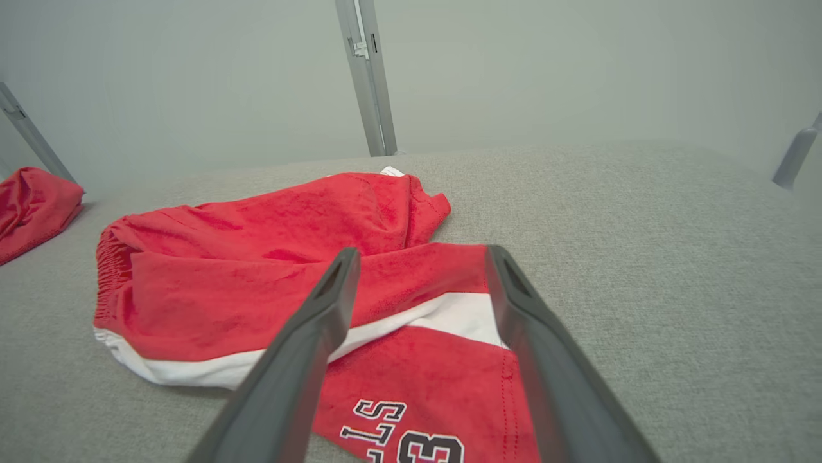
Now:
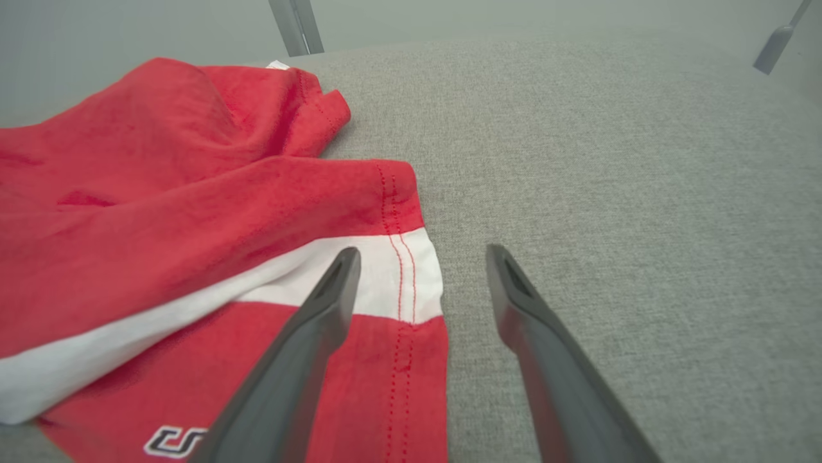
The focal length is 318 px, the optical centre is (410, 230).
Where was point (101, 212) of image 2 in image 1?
[316, 266]
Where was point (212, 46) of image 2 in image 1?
[309, 138]
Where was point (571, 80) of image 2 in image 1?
[609, 189]
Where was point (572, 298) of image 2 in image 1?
[616, 343]
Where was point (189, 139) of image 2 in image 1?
[366, 226]
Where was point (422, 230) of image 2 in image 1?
hidden
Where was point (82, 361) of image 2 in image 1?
hidden
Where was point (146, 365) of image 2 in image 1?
[347, 362]
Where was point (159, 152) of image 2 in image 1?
[343, 232]
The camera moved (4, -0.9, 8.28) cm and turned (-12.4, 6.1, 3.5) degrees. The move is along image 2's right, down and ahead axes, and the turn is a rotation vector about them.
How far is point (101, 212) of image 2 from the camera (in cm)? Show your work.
Match in image 1: (316, 266)
Lens distortion: too large to triangulate
Estimated depth ~ 12.5 cm
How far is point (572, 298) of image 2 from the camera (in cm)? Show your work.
Match in image 1: (616, 343)
Lens distortion: small
Corrected for the turn = (616, 343) rotated by (12.4, -6.1, -3.5) degrees = (567, 255)
Shift in y = 255 - 298 = -43 px
Pixels from centre = 255 - 230 = 25 px
Depth = (focal length * move down - pixels from centre * move ahead) / shift = (318 * (-0.9) - 25 * 8.28) / (-43) = (-286.2 - 207) / (-43) = -493.2 / (-43) = 11.5 cm
